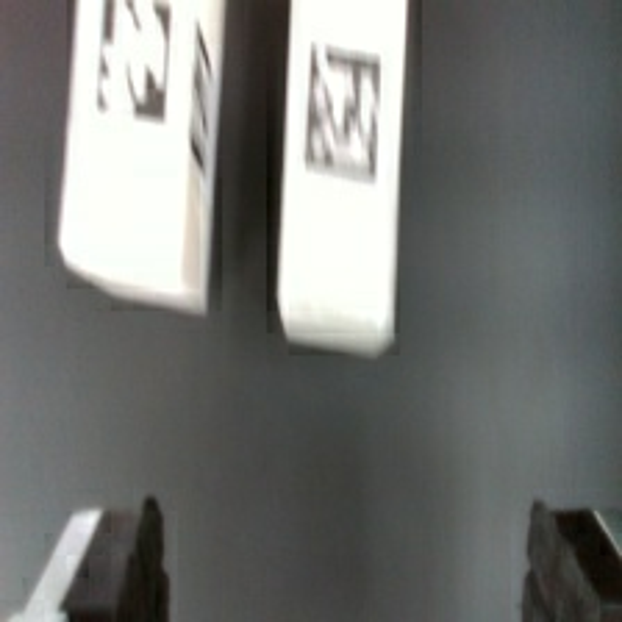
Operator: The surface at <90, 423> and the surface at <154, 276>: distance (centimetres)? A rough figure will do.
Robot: The segment joining the surface at <90, 423> and the surface at <154, 276> has a length of 5 cm.
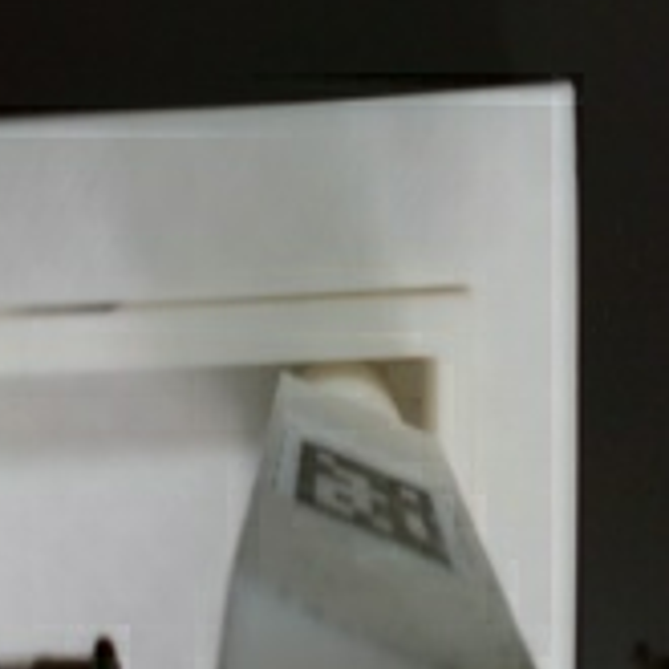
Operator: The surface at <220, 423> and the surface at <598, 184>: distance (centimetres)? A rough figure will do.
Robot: The segment joining the surface at <220, 423> and the surface at <598, 184> has a length of 9 cm.
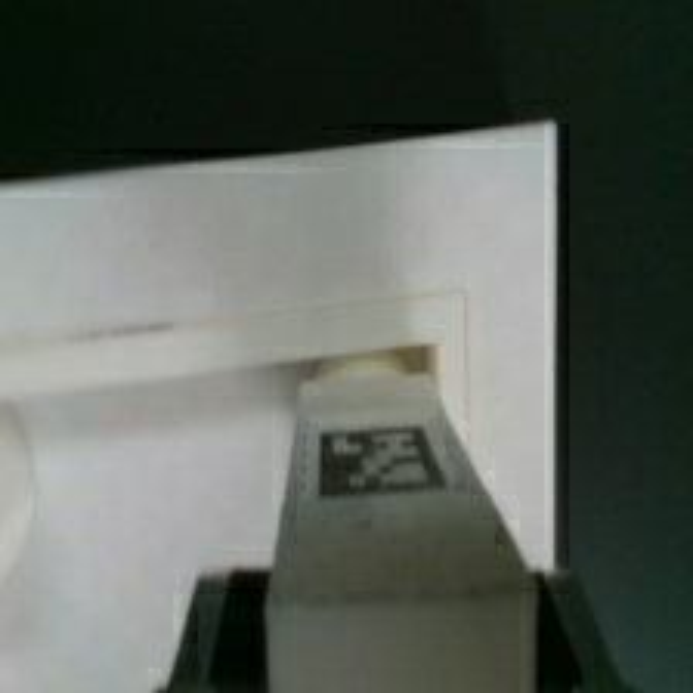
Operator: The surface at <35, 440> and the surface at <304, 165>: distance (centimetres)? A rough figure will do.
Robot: The segment joining the surface at <35, 440> and the surface at <304, 165> has a length of 10 cm.
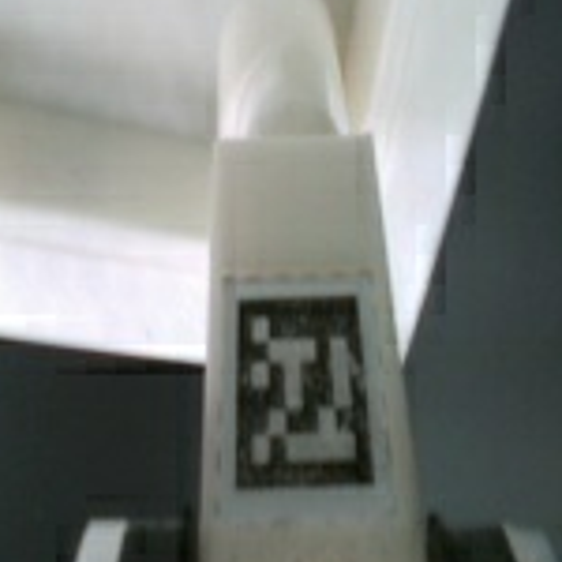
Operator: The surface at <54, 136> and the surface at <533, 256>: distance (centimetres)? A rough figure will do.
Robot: The segment joining the surface at <54, 136> and the surface at <533, 256> has a length of 16 cm.
